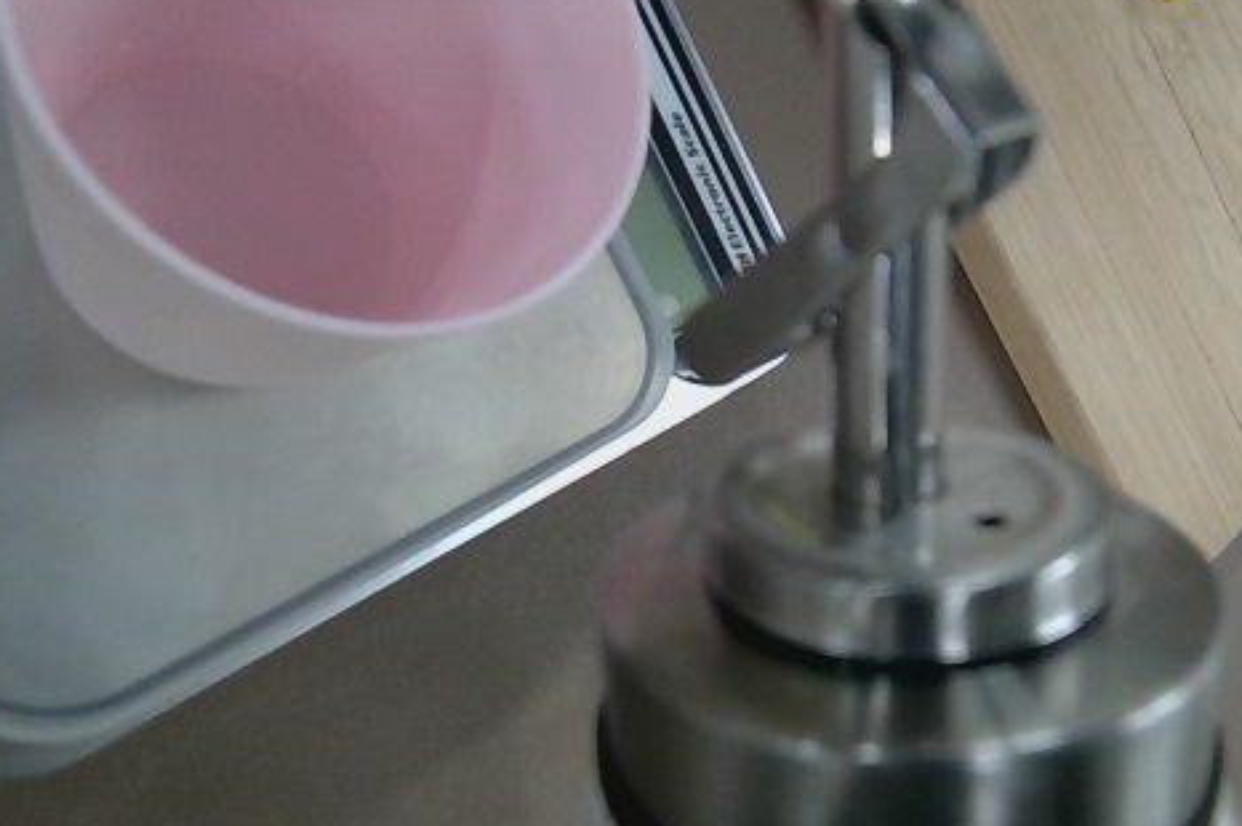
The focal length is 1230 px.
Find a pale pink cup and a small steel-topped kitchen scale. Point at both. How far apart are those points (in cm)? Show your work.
Pale pink cup: pixel (321, 54), depth ≈ 20.2 cm
Small steel-topped kitchen scale: pixel (137, 531), depth ≈ 20.1 cm
Offset in the image plane ≈ 8.4 cm
Depth offset = 20.2 − 20.1 = 0.1 cm
Straight-line distance = √(offset in the image plane² + depth offset²) = √(8.4² + 0.1²) = 8.4 cm
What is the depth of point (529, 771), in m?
0.271
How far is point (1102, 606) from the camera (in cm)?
18.1
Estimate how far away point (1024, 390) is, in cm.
37.6
